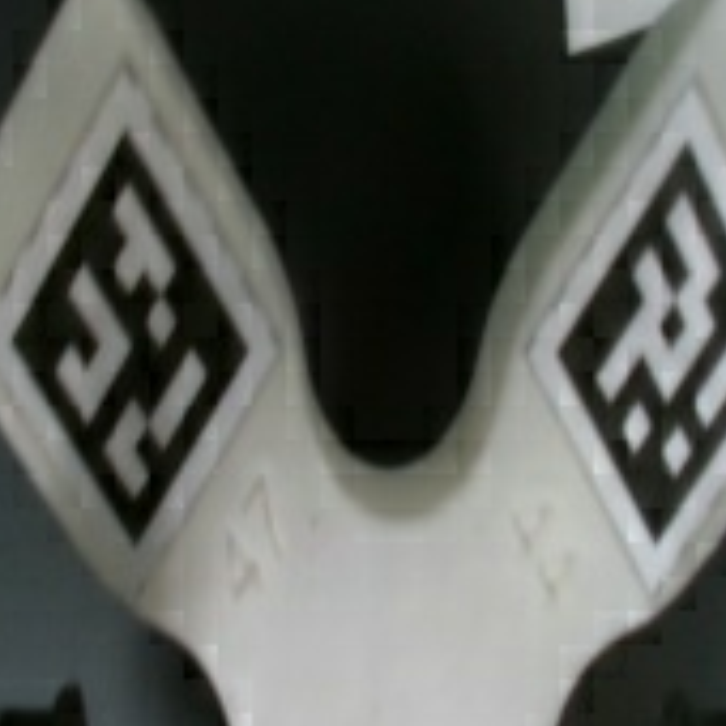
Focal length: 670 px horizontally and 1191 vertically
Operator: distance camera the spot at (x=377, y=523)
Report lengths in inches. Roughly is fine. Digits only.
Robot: 3
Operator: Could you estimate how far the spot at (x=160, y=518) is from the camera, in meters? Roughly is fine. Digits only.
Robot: 0.08
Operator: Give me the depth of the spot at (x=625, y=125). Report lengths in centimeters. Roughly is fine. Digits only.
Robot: 8
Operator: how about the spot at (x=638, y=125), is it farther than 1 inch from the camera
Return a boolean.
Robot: true
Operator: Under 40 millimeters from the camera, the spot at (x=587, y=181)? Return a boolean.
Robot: false
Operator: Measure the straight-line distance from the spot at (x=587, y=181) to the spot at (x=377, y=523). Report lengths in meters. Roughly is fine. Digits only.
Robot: 0.03
